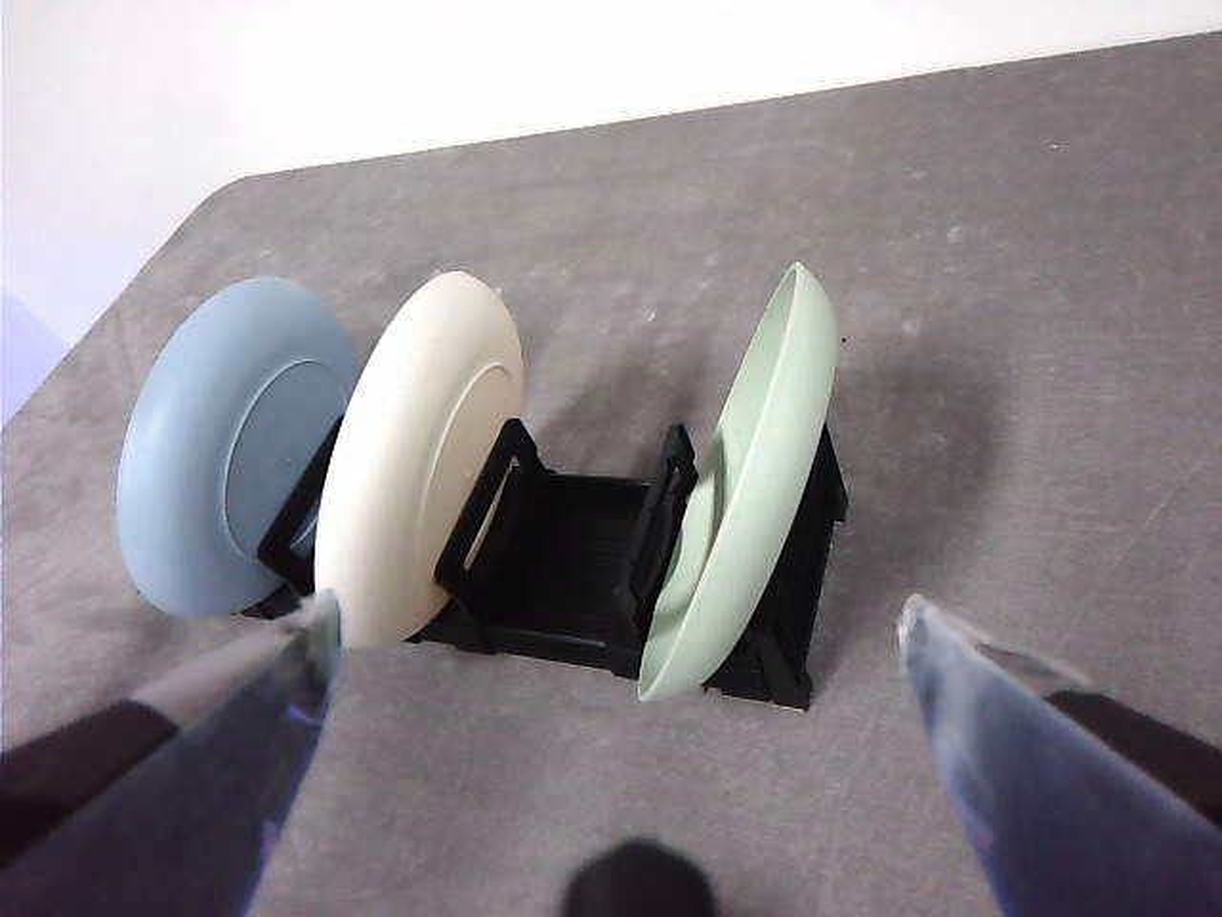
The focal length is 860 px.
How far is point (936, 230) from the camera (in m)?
0.57
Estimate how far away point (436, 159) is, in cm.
88.8
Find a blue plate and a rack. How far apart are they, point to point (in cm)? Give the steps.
Blue plate: pixel (230, 449), depth ≈ 42.6 cm
Rack: pixel (575, 556), depth ≈ 49.9 cm
Offset across the image ≈ 17.7 cm
Depth offset = 49.9 - 42.6 = 7.3 cm
Straight-line distance = √(offset across the image² + depth offset²) = √(17.7² + 7.3²) = 19.1 cm
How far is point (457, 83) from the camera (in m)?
0.83
